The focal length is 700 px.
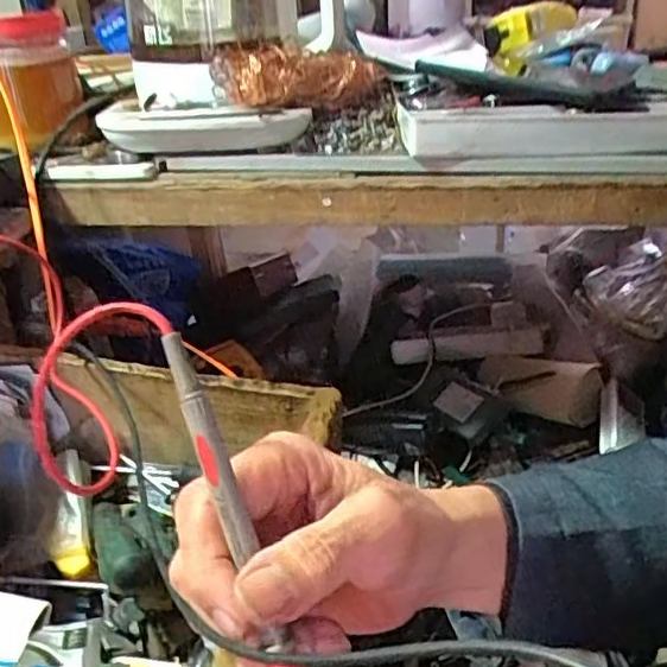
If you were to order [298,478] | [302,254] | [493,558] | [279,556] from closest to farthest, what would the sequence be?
[279,556] < [298,478] < [493,558] < [302,254]

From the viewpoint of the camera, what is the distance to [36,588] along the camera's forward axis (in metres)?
0.433

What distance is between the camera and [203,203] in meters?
0.525

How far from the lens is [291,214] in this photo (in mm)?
517

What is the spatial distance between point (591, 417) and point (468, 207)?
1.174 ft

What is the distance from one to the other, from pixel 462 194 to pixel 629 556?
0.270 meters

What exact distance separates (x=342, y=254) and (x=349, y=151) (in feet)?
1.597

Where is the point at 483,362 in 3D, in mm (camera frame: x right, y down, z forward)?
(177, 34, 820)

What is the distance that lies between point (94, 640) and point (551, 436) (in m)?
0.512

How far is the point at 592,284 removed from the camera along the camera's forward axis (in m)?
0.808

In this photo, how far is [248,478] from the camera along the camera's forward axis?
0.253m

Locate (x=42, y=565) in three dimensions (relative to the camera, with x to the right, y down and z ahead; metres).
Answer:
(-0.184, 0.147, 0.441)

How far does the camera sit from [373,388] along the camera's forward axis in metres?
0.852

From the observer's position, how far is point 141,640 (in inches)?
16.27

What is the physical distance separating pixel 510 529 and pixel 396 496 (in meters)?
0.081

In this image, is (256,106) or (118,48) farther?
(118,48)

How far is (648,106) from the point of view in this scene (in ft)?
1.737

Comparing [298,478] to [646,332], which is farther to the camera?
[646,332]

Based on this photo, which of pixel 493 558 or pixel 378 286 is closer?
pixel 493 558

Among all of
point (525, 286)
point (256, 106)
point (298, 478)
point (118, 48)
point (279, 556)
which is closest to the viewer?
point (279, 556)

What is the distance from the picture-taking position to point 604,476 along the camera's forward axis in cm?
35.2

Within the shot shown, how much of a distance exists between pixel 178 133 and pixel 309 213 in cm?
11.4

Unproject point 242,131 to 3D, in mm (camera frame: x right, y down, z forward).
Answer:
(-69, -154, 530)
